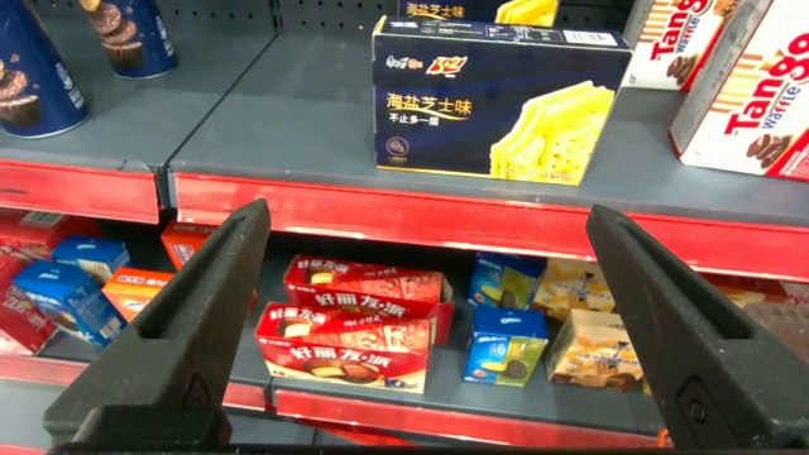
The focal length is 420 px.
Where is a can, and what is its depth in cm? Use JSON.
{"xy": [124, 19], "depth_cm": 34.9}
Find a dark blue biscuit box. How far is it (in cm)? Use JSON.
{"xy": [510, 333], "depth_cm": 46.7}
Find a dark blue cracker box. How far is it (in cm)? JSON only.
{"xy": [496, 92], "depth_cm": 24.0}
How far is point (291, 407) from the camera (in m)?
0.559
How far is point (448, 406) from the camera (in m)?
0.523
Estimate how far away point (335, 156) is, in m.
0.300
